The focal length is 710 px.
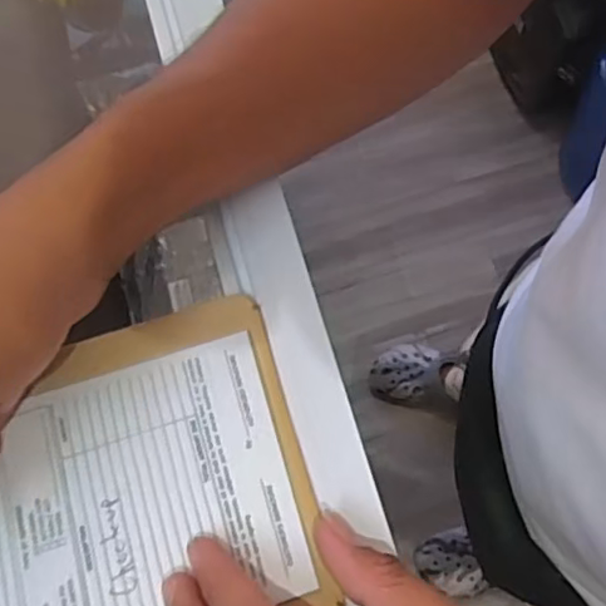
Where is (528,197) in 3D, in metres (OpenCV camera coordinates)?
(0.481, -0.224, 1.457)

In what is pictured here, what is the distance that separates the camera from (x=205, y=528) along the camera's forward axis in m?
0.28

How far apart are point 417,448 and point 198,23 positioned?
41.28 inches

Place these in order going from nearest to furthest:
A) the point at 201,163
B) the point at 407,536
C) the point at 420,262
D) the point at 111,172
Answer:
1. the point at 111,172
2. the point at 201,163
3. the point at 407,536
4. the point at 420,262

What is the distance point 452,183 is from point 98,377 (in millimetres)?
1272

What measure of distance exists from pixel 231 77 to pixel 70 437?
0.15 m

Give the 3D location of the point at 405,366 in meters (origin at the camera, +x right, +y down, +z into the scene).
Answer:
(0.191, 0.117, 1.289)

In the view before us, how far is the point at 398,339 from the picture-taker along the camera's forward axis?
1.38 metres

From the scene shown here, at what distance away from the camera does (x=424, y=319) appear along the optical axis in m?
1.40

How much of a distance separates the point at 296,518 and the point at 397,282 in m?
1.17

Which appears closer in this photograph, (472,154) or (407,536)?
(407,536)

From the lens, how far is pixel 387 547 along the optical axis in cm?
27.0

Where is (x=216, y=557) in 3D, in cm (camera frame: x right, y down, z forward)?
(-3.0, 9.0, 25.8)

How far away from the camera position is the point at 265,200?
12.63 inches

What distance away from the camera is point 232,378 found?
0.29 metres

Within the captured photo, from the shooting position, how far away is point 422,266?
1424 millimetres

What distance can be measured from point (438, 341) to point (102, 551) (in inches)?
43.06

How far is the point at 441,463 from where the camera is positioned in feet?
4.21

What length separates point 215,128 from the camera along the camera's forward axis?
28.2 centimetres

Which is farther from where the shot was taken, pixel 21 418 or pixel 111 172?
pixel 21 418

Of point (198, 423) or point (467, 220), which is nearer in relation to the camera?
point (198, 423)

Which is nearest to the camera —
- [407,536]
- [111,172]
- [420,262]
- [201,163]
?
[111,172]
